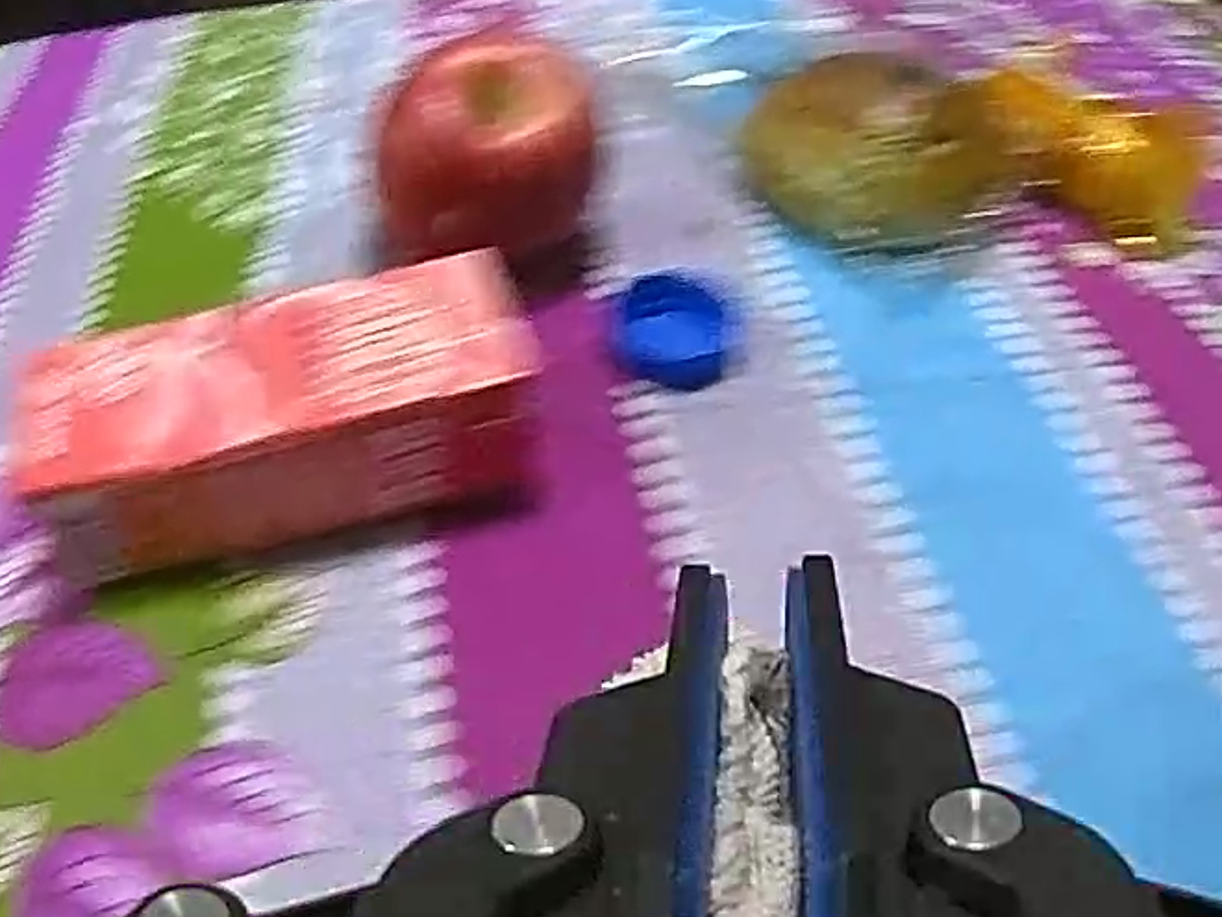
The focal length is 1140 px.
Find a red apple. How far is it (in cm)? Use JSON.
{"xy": [487, 128], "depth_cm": 33.1}
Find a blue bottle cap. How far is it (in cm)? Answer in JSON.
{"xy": [673, 321], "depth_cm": 34.5}
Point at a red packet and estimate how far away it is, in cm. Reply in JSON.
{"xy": [230, 430], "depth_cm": 24.7}
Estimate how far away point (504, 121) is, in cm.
33.3
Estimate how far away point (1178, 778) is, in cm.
23.5
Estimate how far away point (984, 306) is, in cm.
37.1
